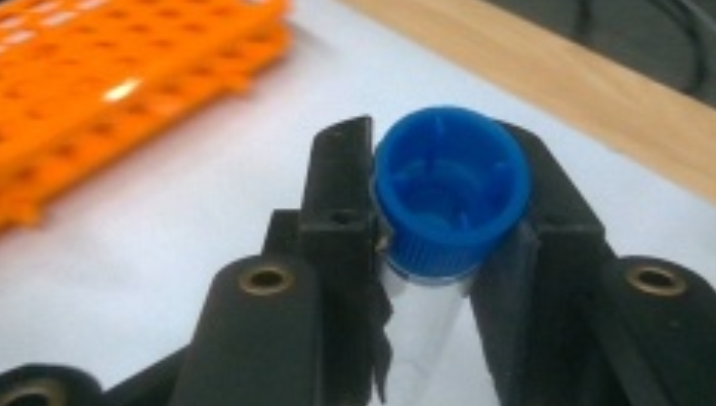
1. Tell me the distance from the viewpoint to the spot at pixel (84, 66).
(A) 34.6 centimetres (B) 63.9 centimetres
A
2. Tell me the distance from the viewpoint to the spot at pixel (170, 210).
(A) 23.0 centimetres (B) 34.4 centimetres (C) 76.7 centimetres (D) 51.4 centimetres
B
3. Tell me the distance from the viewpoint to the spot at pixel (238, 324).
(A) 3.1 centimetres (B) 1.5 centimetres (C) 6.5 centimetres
C
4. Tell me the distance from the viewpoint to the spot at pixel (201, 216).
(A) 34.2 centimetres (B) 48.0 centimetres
A
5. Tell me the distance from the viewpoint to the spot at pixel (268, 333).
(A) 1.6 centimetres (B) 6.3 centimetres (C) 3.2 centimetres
B
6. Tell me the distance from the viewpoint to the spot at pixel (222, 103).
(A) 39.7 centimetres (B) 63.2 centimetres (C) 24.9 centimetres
A
